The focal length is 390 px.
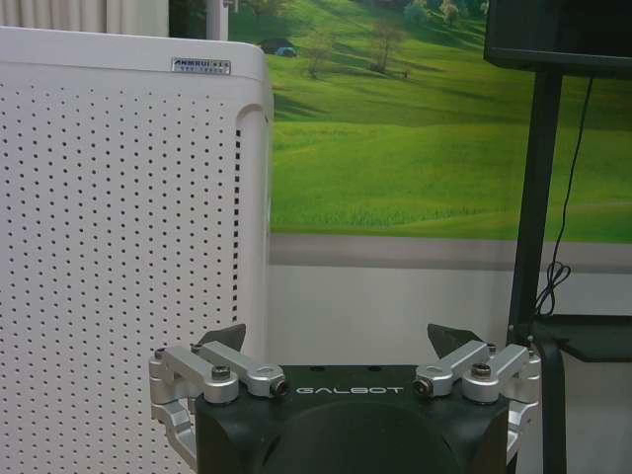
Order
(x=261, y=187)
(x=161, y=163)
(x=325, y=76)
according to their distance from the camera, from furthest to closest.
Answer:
(x=325, y=76) → (x=261, y=187) → (x=161, y=163)

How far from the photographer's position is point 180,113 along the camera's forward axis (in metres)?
0.472

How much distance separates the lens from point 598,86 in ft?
3.297

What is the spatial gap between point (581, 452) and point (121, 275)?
1.352 m

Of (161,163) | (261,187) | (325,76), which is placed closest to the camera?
(161,163)

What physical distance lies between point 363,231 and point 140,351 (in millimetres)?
657

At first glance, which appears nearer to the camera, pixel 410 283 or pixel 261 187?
pixel 261 187

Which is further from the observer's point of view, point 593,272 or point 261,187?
point 593,272

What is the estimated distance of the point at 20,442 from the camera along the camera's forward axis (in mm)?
510

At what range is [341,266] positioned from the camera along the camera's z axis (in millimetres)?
1042

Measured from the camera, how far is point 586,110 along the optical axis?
3.300 ft

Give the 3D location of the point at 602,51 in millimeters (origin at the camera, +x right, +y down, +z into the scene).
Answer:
(553, -370, 751)

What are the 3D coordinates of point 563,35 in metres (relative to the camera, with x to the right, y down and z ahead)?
(0.468, -0.396, 0.738)

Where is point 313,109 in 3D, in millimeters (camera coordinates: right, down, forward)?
(-10, -338, 986)

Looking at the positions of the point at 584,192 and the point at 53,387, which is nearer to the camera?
the point at 53,387

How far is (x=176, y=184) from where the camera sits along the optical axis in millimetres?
480

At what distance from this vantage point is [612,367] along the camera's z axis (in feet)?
3.660

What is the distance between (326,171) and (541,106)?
51.6cm

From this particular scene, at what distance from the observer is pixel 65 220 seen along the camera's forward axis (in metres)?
0.477

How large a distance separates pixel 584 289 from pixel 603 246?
130 millimetres

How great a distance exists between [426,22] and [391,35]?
0.304ft

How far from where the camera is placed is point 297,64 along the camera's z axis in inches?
38.22

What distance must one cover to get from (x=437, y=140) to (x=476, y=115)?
0.390 feet
